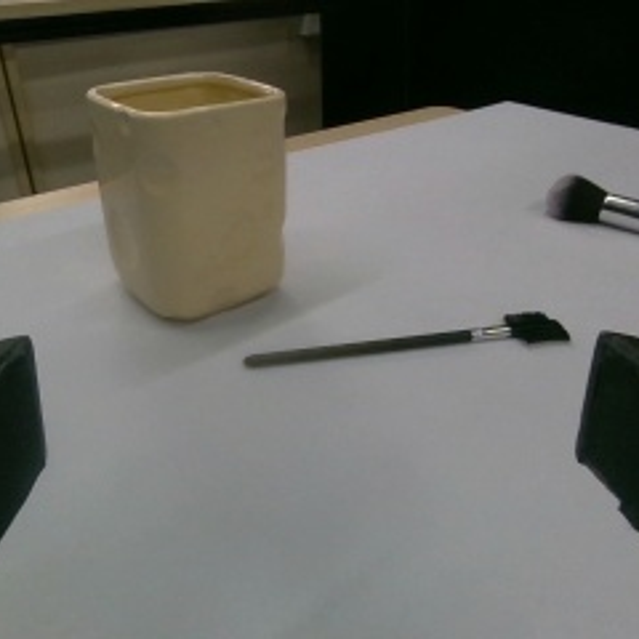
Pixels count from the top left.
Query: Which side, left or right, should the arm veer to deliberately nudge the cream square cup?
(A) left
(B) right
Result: (A)
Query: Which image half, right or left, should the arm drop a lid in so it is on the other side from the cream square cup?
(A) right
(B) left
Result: (A)
